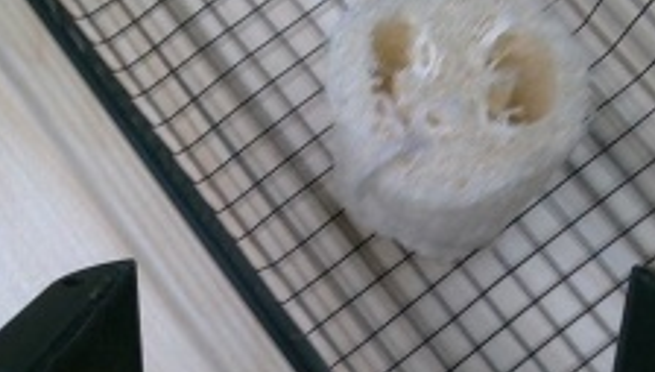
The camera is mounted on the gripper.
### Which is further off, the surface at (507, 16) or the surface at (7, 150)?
The surface at (7, 150)

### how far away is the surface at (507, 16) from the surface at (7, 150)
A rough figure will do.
Around 0.18 m

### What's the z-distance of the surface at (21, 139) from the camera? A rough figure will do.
Around 0.23 m

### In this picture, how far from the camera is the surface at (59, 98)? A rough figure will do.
Around 0.23 m

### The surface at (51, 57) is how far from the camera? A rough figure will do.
Around 0.24 m

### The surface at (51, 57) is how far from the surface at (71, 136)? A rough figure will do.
Around 0.03 m

